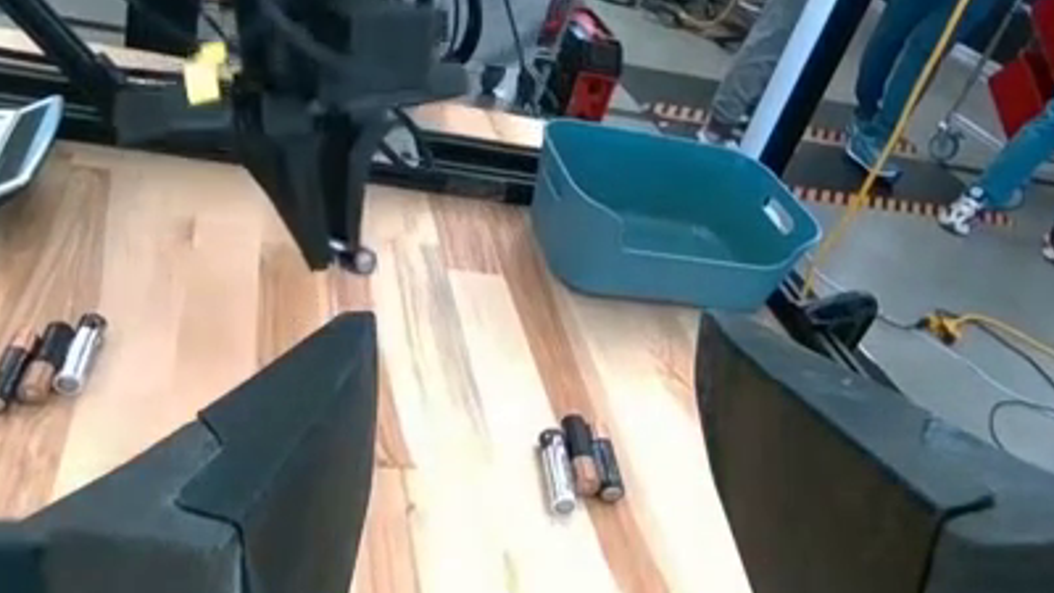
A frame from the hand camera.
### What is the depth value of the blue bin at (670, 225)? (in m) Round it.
0.74 m

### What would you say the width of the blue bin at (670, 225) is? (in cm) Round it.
21 cm

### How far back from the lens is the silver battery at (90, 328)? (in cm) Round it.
45 cm

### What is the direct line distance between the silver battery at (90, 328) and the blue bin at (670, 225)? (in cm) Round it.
48 cm

